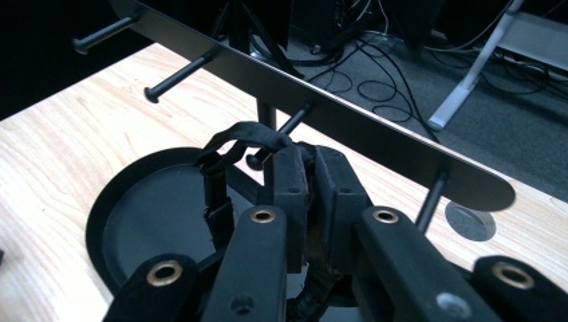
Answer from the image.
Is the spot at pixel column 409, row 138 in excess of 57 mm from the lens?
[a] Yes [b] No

[a]

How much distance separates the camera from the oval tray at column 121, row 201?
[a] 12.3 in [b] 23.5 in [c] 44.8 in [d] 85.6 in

[a]

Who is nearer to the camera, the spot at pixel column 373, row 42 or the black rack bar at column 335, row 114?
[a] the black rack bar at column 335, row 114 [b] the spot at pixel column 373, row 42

[a]

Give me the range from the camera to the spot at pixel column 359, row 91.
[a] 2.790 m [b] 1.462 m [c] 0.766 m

[b]

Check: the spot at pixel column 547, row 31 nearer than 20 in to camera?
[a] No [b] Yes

[a]

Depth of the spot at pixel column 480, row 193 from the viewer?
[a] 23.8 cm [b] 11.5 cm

[b]

